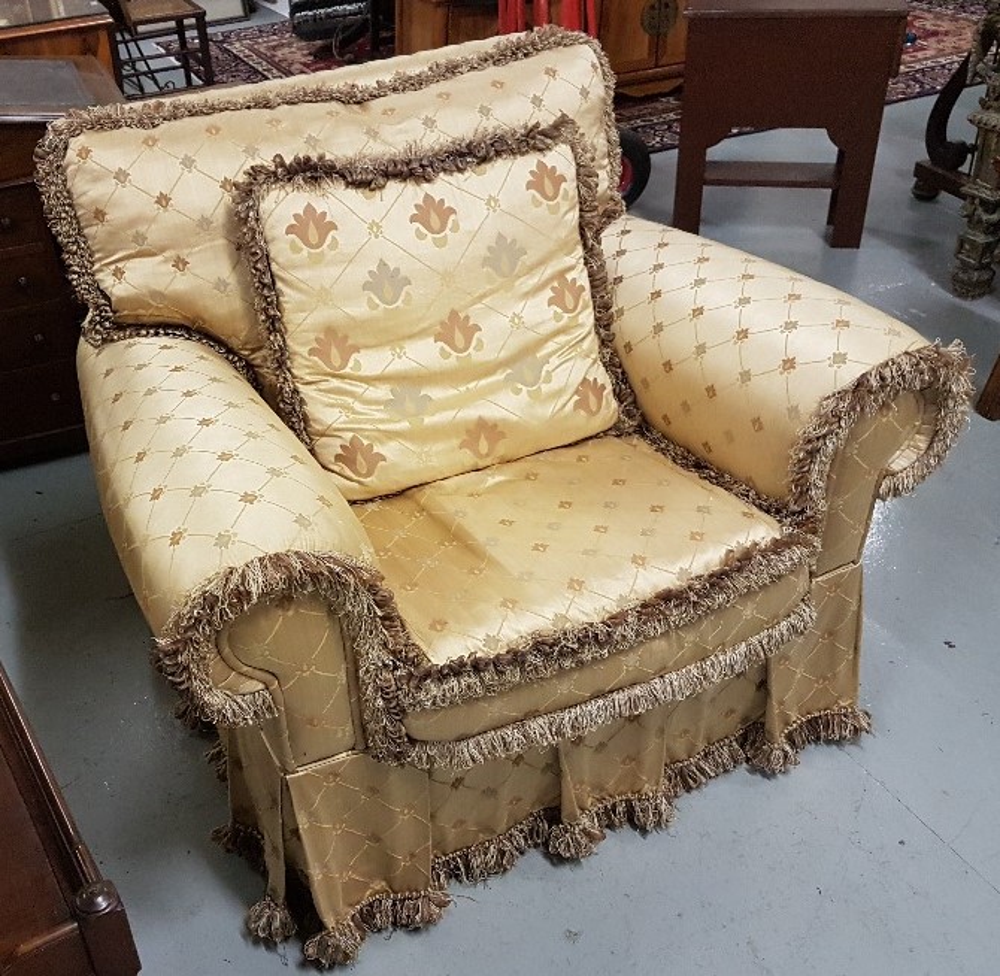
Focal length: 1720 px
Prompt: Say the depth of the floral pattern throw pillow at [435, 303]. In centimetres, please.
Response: 226 centimetres.

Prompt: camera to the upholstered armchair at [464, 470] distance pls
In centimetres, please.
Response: 231 centimetres.

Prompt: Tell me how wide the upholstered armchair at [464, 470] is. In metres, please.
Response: 1.17 metres.

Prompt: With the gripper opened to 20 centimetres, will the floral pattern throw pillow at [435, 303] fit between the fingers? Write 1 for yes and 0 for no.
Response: 0

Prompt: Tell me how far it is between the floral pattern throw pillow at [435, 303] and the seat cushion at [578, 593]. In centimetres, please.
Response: 45 centimetres.

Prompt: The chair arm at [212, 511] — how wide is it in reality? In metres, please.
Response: 0.24 metres.

